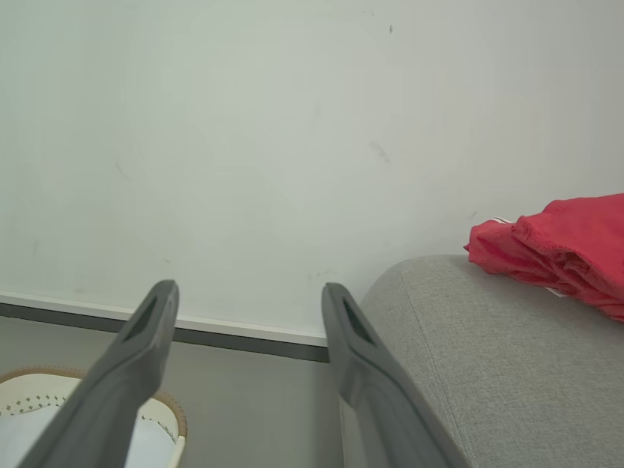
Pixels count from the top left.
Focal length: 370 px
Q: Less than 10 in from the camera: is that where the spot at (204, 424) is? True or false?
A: false
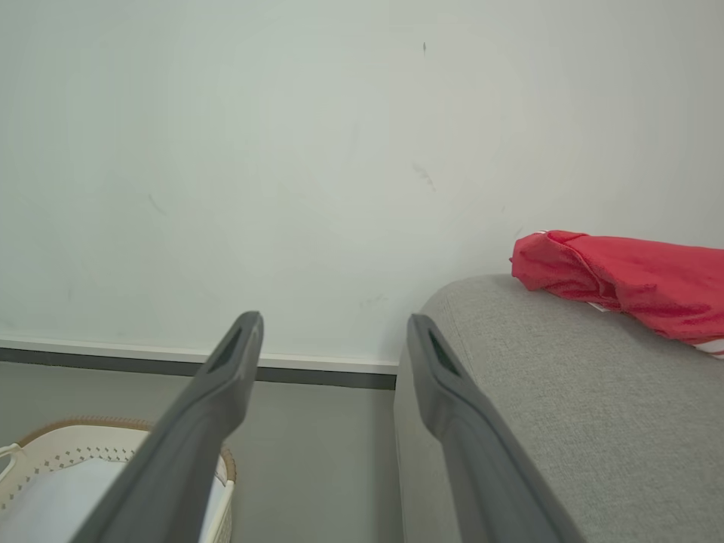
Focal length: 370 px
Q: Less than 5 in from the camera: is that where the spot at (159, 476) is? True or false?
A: true
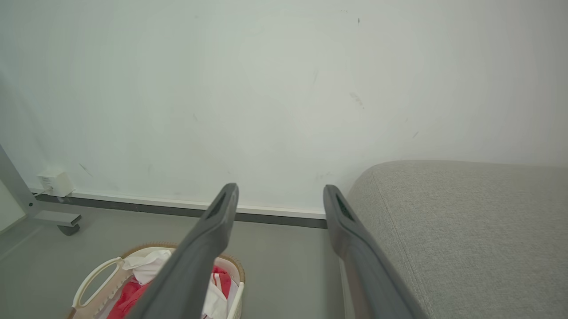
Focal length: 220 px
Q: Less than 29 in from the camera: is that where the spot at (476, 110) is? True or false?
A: true
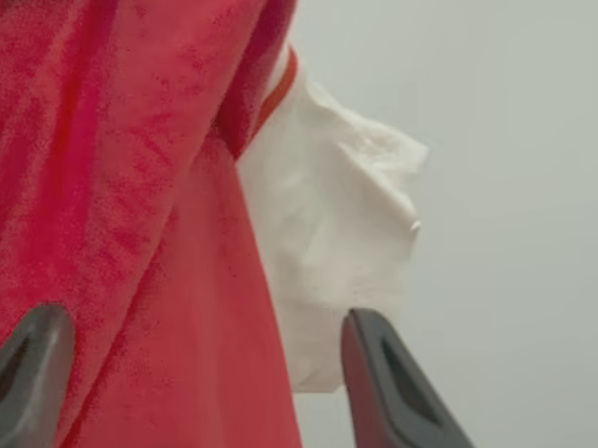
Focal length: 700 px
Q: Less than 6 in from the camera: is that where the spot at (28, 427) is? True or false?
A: true
